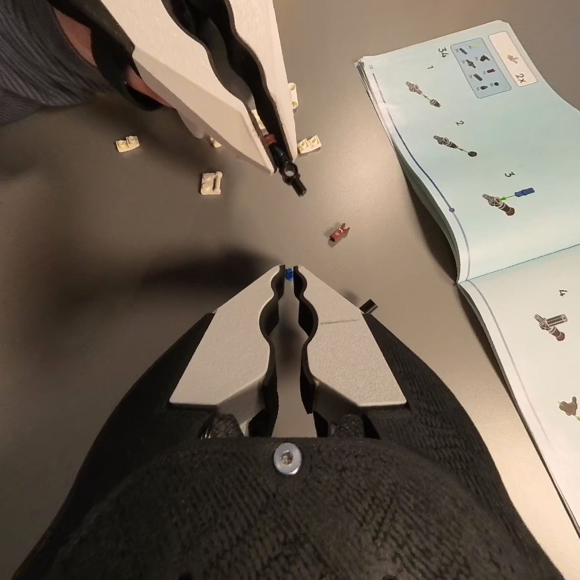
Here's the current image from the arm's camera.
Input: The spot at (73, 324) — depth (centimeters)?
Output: That's 16.4 cm.
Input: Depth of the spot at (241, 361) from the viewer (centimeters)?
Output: About 7.7 cm from the camera.
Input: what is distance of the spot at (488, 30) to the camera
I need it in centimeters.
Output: 19.7 cm from the camera.
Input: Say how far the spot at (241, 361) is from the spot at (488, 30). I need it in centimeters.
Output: Roughly 31.6 cm in a straight line.
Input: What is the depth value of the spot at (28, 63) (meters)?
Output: The camera is 0.154 m from the spot at (28, 63).
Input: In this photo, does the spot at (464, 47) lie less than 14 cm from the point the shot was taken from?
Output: No.
